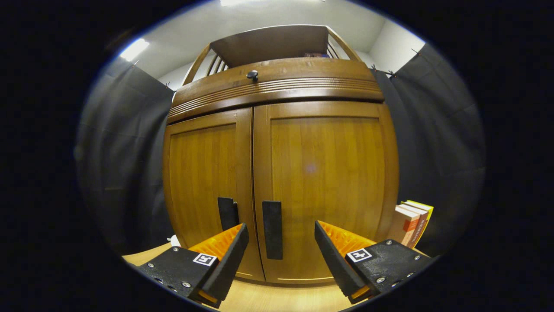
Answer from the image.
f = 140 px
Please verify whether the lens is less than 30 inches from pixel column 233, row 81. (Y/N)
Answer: Y.
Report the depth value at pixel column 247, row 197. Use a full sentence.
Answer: The distance from the camera to pixel column 247, row 197 is 25.8 centimeters.
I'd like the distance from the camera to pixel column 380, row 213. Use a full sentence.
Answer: Seen from the camera, pixel column 380, row 213 lies at a depth of 20.0 centimeters.
